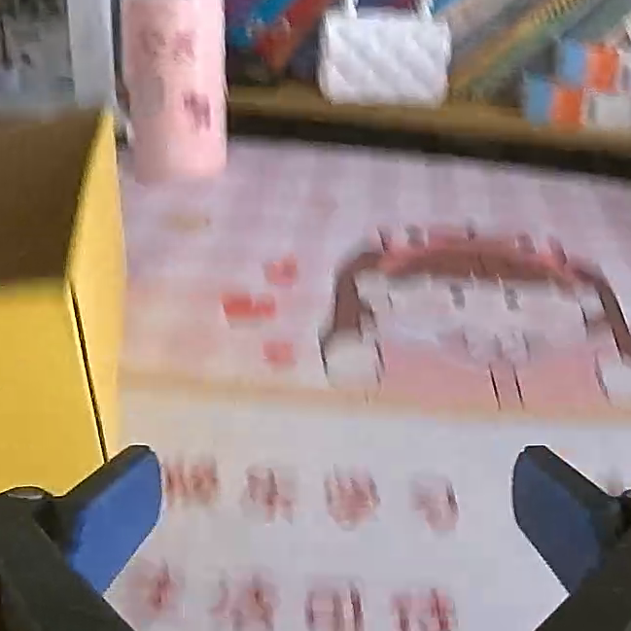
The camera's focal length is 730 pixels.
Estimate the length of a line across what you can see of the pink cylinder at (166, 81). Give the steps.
Actual size ≈ 8.6 cm
Opposite edges: (123, 82), (224, 80)
Size in pixels = √((224 − 123)² + (82 − 80)²) = 101 px
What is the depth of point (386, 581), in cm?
28.5
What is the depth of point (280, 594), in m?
0.277
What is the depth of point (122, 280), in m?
0.439
